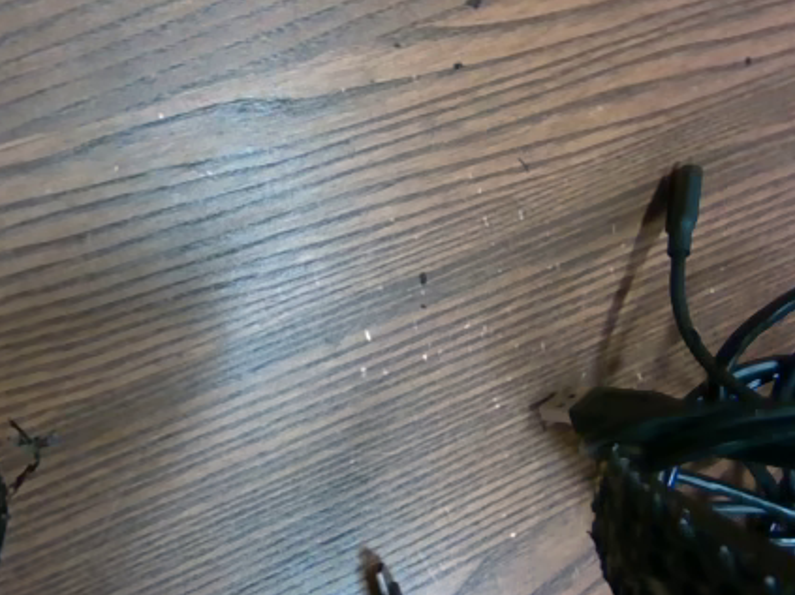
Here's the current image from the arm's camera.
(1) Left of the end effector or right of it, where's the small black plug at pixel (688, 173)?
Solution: right
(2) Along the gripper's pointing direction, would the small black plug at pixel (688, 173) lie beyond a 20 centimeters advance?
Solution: nope
